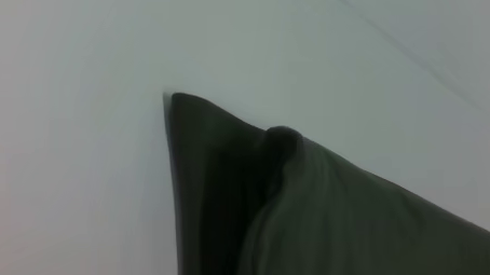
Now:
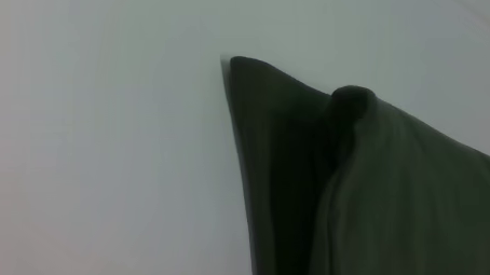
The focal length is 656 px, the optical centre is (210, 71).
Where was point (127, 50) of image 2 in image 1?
[73, 83]
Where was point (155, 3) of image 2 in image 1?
[103, 37]
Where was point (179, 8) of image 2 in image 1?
[126, 42]
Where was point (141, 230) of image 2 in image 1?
[75, 261]
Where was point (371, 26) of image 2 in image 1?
[309, 62]
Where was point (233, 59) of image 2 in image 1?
[175, 95]
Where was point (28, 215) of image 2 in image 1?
out of view
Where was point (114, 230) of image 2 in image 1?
[48, 261]
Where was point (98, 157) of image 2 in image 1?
[37, 190]
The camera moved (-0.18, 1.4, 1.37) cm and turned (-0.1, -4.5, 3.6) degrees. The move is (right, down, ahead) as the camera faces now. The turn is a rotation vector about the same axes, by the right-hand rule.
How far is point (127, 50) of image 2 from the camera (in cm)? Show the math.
In image 1: (73, 83)
Lens distortion: small
Corrected for the turn = (73, 83) rotated by (0.1, 4.5, -3.6) degrees = (127, 89)
Shift in y = 89 - 50 = 39 px
Pixels from centre = 89 - 71 = 18 px
Depth = (focal length * move down - pixels from centre * move ahead) / shift = (656 * 1.4 - 18 * 1.37) / 39 = (918.4 - 24.66) / 39 = 893.74 / 39 = 22.9 cm
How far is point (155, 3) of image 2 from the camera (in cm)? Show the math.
In image 1: (103, 37)
Lens distortion: small
Corrected for the turn = (103, 37) rotated by (0.1, 4.5, -3.6) degrees = (153, 41)
Shift in y = 41 - 3 = 38 px
Pixels from centre = 41 - 71 = -30 px
Depth = (focal length * move down - pixels from centre * move ahead) / shift = (656 * 1.4 - (-30) * 1.37) / 38 = (918.4 - (-41.1)) / 38 = 959.5 / 38 = 25.2 cm
